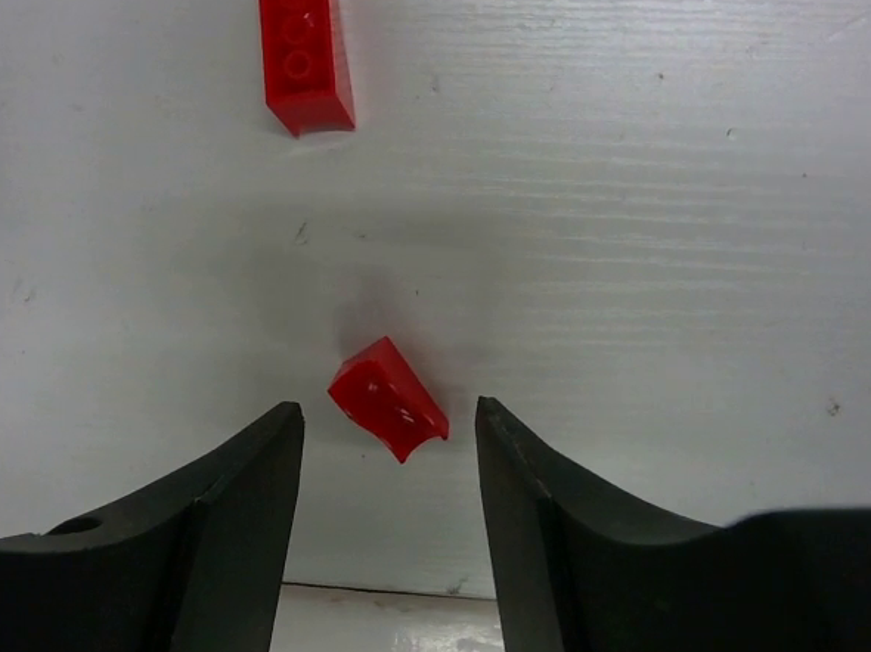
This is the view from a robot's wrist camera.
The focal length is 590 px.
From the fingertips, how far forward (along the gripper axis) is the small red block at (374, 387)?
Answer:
6 millimeters.
